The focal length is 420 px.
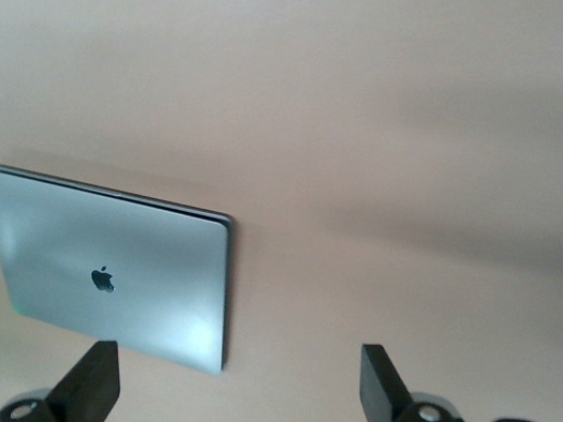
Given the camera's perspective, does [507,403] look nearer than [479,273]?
No

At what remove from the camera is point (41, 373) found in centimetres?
59.9

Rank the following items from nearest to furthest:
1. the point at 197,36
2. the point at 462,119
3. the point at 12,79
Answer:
the point at 462,119
the point at 197,36
the point at 12,79

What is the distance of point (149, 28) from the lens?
36.2 centimetres

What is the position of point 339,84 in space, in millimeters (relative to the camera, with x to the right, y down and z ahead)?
(48, -105, 342)

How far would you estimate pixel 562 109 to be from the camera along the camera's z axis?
310mm

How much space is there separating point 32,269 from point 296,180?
36.1 cm

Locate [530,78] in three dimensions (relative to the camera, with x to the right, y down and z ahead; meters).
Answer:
(0.184, -0.098, 0.307)

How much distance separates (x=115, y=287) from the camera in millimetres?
482

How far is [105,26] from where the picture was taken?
37.1cm

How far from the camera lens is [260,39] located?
343mm

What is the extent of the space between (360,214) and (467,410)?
0.243 m

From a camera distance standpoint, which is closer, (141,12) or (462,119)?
(462,119)

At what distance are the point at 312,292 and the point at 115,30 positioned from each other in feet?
1.035

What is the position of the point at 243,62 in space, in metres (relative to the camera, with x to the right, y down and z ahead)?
(-0.032, -0.128, 0.354)

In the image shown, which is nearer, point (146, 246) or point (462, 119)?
point (462, 119)

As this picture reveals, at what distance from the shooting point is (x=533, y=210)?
343mm

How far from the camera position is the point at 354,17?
12.59 inches

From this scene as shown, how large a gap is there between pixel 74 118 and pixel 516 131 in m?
0.408

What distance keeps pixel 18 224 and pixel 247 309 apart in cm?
29.2

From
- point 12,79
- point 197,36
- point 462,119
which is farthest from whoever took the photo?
point 12,79

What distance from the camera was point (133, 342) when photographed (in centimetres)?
51.1

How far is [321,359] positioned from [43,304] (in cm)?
36.0
